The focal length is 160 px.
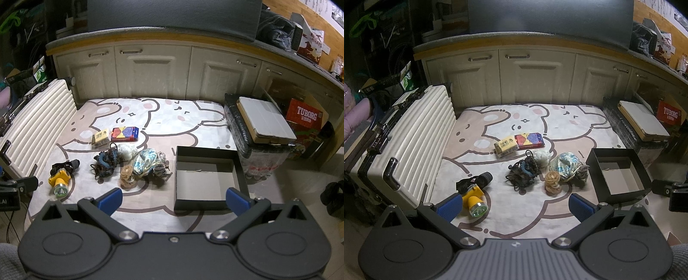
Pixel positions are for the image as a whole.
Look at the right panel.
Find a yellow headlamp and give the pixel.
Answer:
[474, 198]

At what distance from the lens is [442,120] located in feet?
1.868

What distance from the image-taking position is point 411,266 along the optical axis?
3.9cm

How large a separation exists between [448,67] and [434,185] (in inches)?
20.70

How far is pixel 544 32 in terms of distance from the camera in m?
0.484

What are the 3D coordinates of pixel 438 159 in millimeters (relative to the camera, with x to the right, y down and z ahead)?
(-284, 2, 545)

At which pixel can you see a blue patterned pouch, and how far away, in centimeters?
(565, 165), 46.0 centimeters

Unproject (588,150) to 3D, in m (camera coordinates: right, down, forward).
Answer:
(0.277, -0.031, 0.562)

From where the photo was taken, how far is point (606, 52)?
0.528 metres

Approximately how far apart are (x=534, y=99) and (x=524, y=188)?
494 mm

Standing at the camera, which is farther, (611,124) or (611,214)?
(611,124)

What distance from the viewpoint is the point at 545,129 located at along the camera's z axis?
0.637 meters

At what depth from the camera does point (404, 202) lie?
355 millimetres

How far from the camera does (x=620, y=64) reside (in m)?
0.576

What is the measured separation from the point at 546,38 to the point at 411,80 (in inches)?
25.54

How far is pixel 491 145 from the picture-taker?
58.4 centimetres

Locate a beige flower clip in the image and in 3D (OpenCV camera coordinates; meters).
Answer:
(551, 179), at (0.103, 0.060, 0.442)

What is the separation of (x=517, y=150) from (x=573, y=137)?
231mm

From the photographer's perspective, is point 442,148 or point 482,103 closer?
point 442,148

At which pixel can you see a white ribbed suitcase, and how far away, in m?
(408, 140), 0.362 m

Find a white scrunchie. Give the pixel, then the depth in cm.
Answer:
(542, 156), 48.3 cm

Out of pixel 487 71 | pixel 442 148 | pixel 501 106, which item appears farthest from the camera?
pixel 501 106

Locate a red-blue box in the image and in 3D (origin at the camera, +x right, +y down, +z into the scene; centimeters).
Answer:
(529, 140), at (5.1, -6.5, 56.8)
